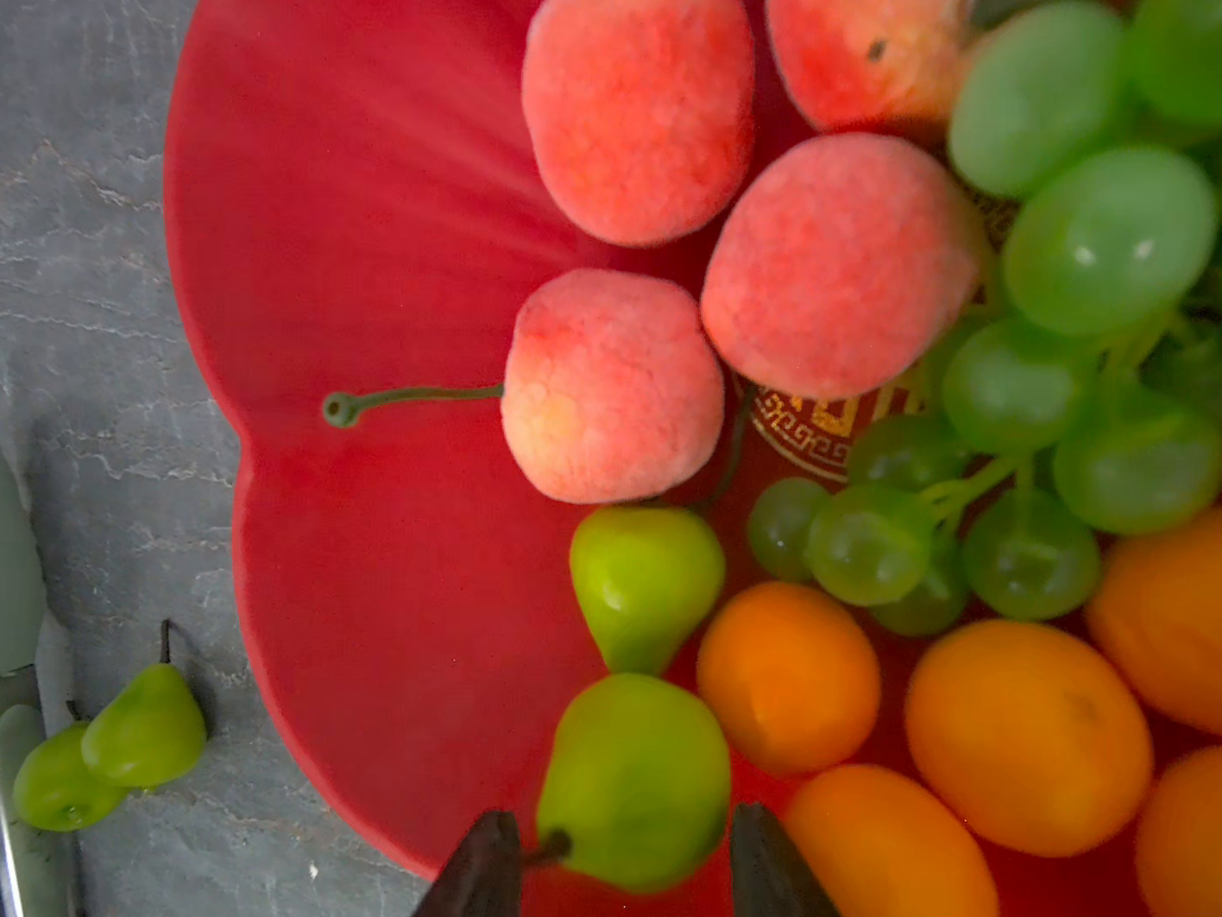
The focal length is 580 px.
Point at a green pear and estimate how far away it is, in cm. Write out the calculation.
Location: (645, 583)
Edge pixels: (574, 591), (720, 591)
Apparent size = 720 - 574 = 146 px
Real size ≈ 2.8 cm
Distance from the camera = focal length * real size / apparent size = 580 * 2.8 / 146 = 11.1 cm
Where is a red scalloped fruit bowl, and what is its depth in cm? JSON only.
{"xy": [349, 259], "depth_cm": 11.7}
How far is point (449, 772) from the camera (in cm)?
10.9
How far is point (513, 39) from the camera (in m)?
0.115
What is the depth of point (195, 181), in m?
0.108
